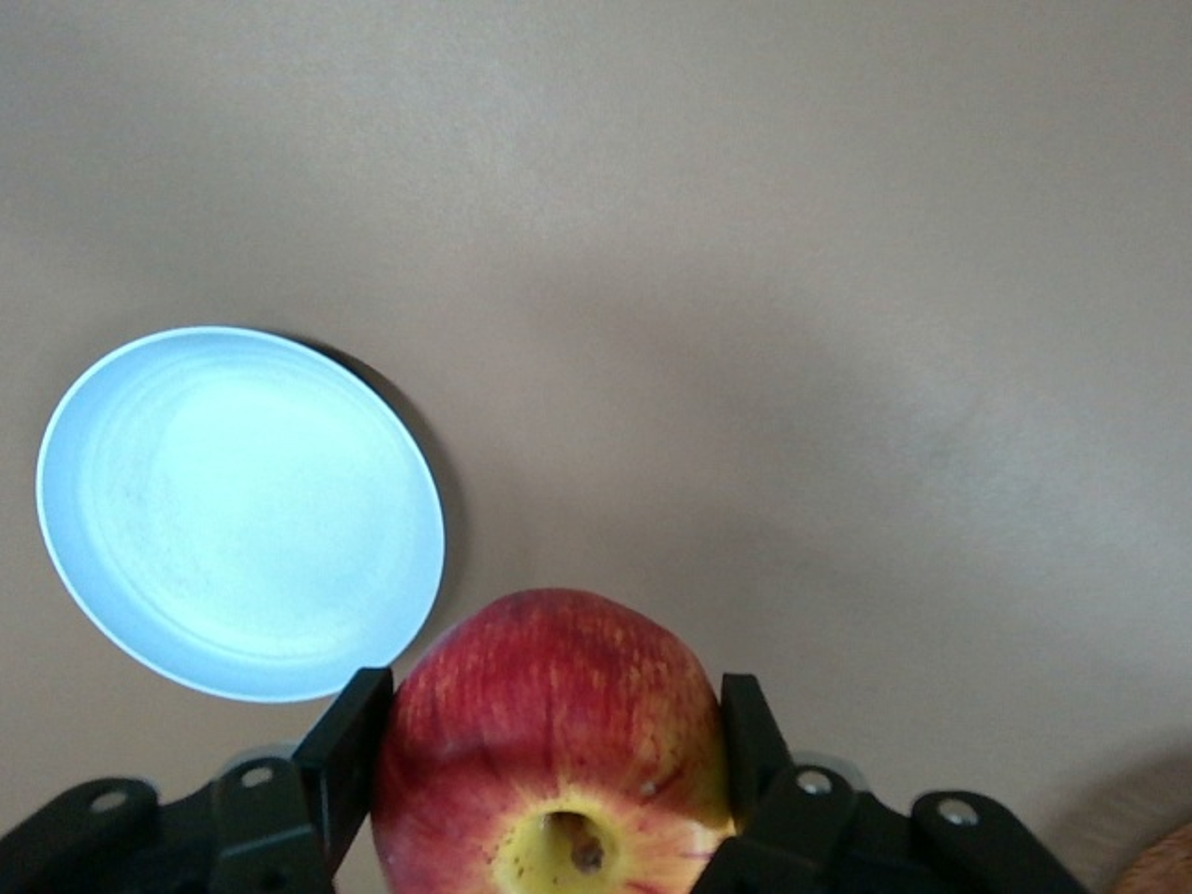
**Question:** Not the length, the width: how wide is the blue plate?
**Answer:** 0.200 m

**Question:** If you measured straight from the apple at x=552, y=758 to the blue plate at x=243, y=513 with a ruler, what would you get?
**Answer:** 0.314 m

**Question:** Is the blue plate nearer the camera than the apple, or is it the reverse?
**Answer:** the apple

